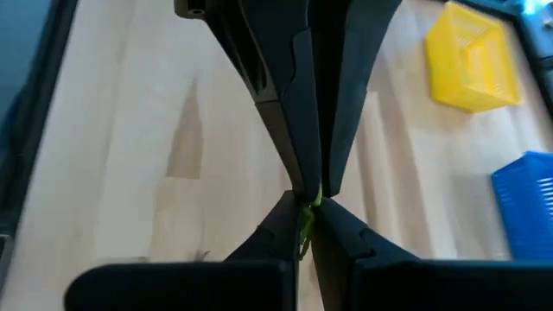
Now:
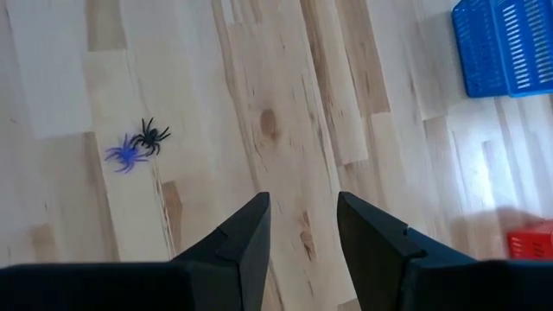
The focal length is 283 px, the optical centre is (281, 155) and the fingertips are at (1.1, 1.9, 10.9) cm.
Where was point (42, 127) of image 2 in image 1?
[103, 244]
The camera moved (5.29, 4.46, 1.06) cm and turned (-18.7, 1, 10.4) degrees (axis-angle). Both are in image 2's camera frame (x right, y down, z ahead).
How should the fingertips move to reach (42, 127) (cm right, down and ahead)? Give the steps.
In image 1: (103, 244)
Lens distortion: small
Without the rotation = (103, 244) rotated by (18.7, -1, -10.4) degrees = (117, 179)
Shift in x = 117 - 42 = 75 px
Pixels from centre = 117 - 281 = -164 px
Depth = (focal length * move right - pixels from centre * move ahead) / shift = (283 * 5.29 - (-164) * 1.06) / 75 = (1497.07 - (-173.84)) / 75 = 1670.91 / 75 = 22.3 cm
Right of the camera ~ -19.1 cm
Down from the camera ~ -2.3 cm
Offset = (right, down, depth) - fingertips = (-19.1, -2.3, 22.3) - (1.1, 1.9, 10.9) = (-20.2, -4.2, 11.4) cm
Between the fingers? no
